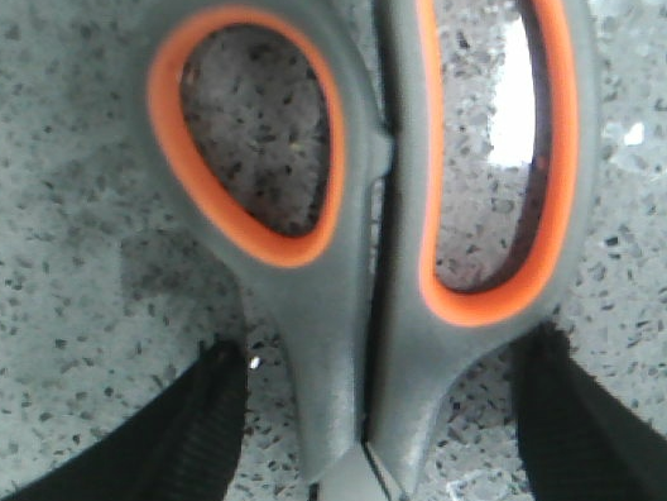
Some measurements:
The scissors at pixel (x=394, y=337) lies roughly 1.1 centimeters from the fingertips.
